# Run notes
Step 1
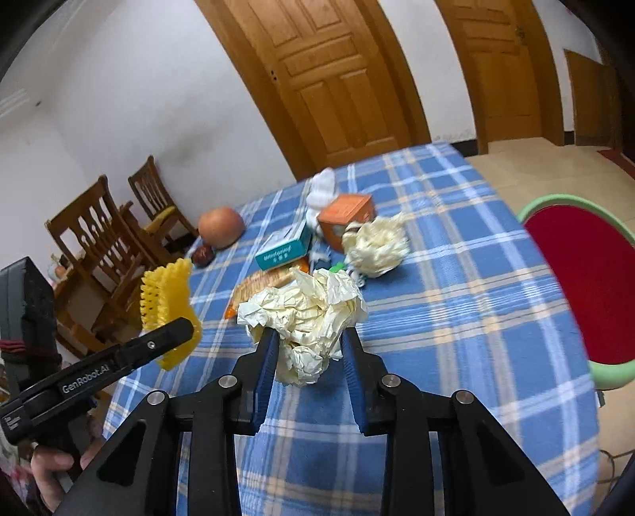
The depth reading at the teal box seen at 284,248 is 0.23 metres.
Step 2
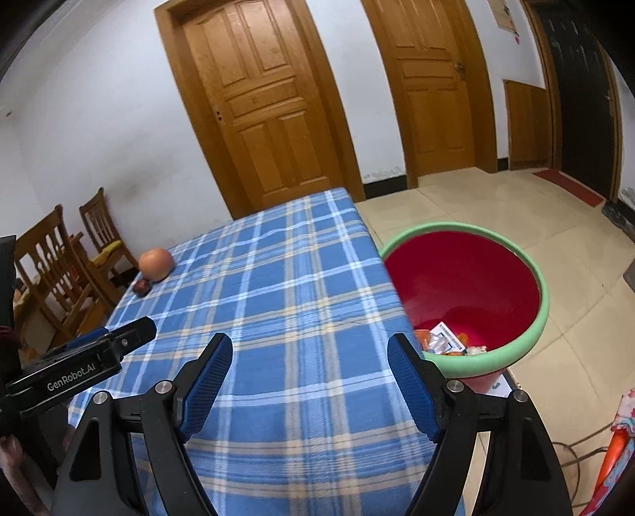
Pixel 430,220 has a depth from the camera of 1.32 metres.
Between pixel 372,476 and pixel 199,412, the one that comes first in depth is pixel 199,412.
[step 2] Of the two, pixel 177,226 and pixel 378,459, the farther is pixel 177,226.
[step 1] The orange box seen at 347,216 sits 0.22 metres from the camera.
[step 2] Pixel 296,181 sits 1.83 metres from the camera.
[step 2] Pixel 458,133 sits 1.61 metres from the camera.
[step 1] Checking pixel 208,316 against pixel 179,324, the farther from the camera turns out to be pixel 208,316.
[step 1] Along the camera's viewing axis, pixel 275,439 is 0.15 metres out.
